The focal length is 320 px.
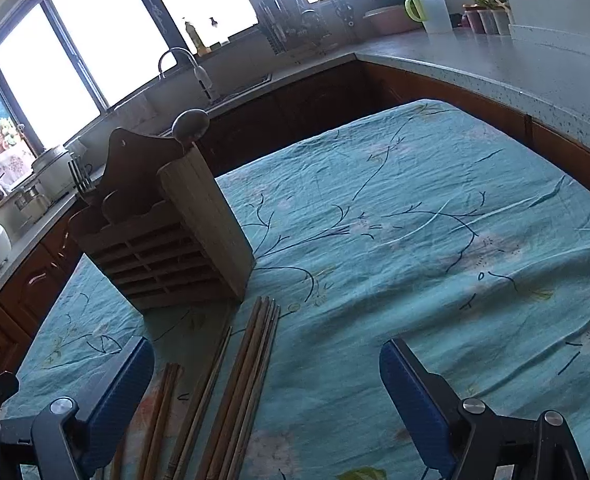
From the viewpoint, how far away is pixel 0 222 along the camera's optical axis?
1210mm

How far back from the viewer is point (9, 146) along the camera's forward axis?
149.1cm

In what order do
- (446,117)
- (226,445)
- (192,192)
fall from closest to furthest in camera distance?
(226,445) < (192,192) < (446,117)

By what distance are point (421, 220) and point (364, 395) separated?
165 millimetres

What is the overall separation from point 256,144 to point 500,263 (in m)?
1.16

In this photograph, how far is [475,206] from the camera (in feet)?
0.84

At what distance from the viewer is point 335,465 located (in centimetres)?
14.3

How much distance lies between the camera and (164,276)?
0.925 feet

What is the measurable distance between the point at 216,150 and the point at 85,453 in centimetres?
129.6

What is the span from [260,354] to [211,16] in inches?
74.89

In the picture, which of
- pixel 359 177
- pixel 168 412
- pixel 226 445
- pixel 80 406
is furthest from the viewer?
pixel 359 177

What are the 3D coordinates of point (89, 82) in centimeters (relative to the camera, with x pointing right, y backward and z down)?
(-132.0, -160.5, -106.3)

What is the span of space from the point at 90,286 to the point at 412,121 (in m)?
0.59

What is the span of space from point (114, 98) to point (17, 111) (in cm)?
86.8

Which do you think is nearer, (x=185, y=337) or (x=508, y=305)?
(x=508, y=305)

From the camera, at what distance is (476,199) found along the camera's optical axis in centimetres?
26.3

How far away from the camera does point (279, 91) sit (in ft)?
3.70

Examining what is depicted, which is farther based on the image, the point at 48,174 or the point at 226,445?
the point at 48,174

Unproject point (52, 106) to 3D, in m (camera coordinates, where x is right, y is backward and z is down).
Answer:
(-1.694, -1.646, -0.984)

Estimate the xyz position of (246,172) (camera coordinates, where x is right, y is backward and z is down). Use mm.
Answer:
(-81, -529, -114)

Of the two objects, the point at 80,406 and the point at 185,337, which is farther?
the point at 185,337

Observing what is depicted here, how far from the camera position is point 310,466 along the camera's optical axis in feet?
0.48

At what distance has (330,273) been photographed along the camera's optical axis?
27.0 cm
